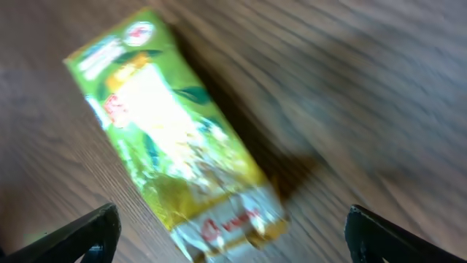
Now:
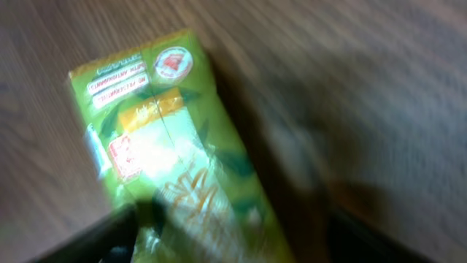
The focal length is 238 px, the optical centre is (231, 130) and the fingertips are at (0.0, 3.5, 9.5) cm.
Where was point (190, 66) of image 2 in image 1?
[151, 33]
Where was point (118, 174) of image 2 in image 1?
[117, 127]
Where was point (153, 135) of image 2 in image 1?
[134, 88]
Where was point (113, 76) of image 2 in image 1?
[96, 54]
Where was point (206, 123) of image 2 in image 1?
[171, 71]
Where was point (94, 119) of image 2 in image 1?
[90, 89]
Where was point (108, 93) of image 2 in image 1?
[95, 67]
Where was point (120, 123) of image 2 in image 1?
[108, 87]
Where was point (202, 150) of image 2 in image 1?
[171, 90]
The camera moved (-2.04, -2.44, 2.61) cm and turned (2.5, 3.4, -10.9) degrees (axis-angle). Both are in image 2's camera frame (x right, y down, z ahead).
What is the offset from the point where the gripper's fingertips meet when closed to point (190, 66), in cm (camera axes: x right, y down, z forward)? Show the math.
Same point in image 1: (151, 33)
Lens distortion: small
Without the rotation = (151, 33) rotated by (-2.5, -3.4, 10.9) degrees = (156, 28)
Parallax in y = 28 − 66 = -38 px
Pixels from centre = 28 − 130 = -102 px
Depth = (focal length × move down − pixels from centre × move ahead) ÷ parallax = (238 × (-2.44) − (-102) × 2.61) ÷ (-38) = (-580.72 − (-266.22)) ÷ (-38) = -314.5 ÷ (-38) = 8.3 cm
Right of the camera = (x − centre x) × depth ÷ focal length = (190 − 231) × 8.3 ÷ 238 = -1.4 cm
Down from the camera = (y − centre y) × depth ÷ focal length = (66 − 130) × 8.3 ÷ 238 = -2.2 cm
Offset = (right, down, depth) − fingertips = (-1.4, -2.2, 8.3) − (0.0, 3.5, 9.5) = (-1.4, -5.7, -1.2) cm
If I closed now, would that point be between the fingertips? no
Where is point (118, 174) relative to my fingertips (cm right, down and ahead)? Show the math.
Same point in image 1: (117, 127)
Lens distortion: small
Without the rotation = (117, 127) rotated by (-2.5, -3.4, 10.9) degrees = (101, 114)
Parallax in y = 114 − 174 = -60 px
Pixels from centre = 114 − 130 = -16 px
Depth = (focal length × move down − pixels from centre × move ahead) ÷ parallax = (238 × (-2.44) − (-16) × 2.61) ÷ (-60) = (-580.72 − (-41.76)) ÷ (-60) = -538.96 ÷ (-60) = 9.0 cm
Right of the camera = (x − centre x) × depth ÷ focal length = (118 − 231) × 9.0 ÷ 238 = -4.3 cm
Down from the camera = (y − centre y) × depth ÷ focal length = (174 − 130) × 9.0 ÷ 238 = 1.7 cm
Offset = (right, down, depth) − fingertips = (-4.3, 1.7, 9.0) − (0.0, 3.5, 9.5) = (-4.3, -1.8, -0.5) cm
If I closed now, would that point be between the fingertips? no
